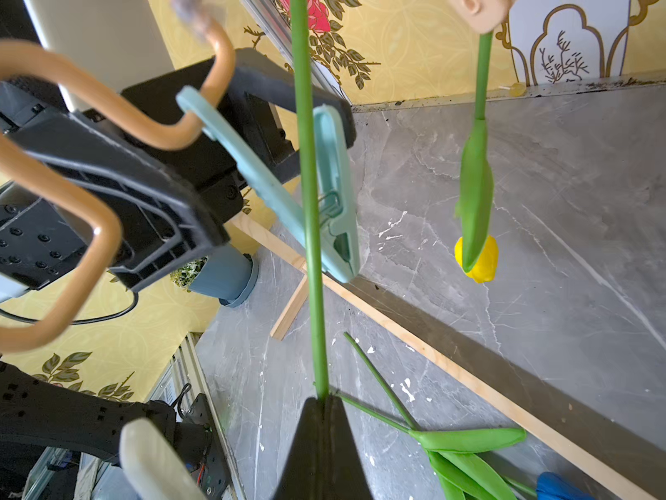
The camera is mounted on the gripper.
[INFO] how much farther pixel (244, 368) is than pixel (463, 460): 26.9 centimeters
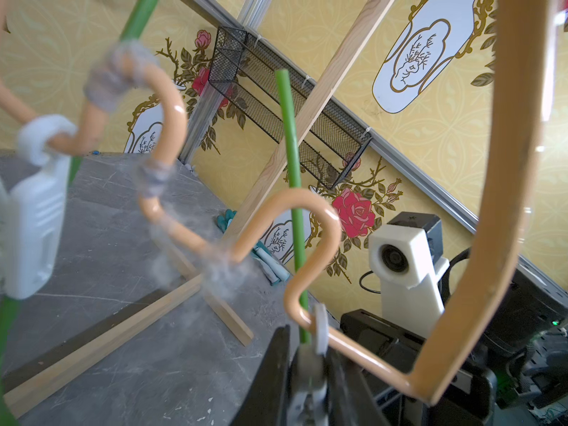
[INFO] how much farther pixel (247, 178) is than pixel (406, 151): 19.4 centimeters
